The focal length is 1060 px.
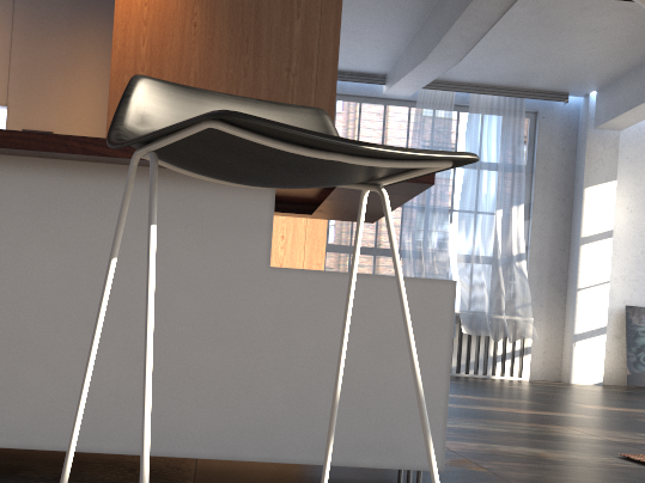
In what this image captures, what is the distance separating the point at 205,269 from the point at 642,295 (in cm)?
1291

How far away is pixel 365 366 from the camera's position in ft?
9.83

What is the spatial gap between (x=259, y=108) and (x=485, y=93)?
1335 cm

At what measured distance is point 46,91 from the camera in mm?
5607

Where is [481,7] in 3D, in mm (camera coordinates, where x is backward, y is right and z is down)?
(-9722, 1429, -2091)

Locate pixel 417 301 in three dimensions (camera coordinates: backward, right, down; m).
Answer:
(-3.03, 0.27, 0.17)

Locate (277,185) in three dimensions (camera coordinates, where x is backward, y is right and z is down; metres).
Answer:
(-1.45, -0.06, -0.07)

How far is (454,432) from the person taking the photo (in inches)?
218

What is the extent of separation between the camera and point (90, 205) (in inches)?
116

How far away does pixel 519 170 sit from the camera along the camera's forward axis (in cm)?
1460

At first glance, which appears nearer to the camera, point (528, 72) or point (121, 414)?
point (121, 414)

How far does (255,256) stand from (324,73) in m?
2.37

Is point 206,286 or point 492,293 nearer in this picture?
point 206,286

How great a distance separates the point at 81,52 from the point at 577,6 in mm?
6772

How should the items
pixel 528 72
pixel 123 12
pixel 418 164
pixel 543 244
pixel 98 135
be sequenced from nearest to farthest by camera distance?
pixel 418 164 < pixel 123 12 < pixel 98 135 < pixel 528 72 < pixel 543 244

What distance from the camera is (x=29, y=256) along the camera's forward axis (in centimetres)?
293

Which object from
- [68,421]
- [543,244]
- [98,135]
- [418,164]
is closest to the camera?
[418,164]

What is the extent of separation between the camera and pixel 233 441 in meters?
2.94

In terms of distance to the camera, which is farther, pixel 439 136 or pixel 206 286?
pixel 439 136

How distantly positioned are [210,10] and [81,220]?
8.02ft

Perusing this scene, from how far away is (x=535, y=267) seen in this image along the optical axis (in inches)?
582

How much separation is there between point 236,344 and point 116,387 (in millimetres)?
351

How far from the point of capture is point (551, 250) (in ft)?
48.7
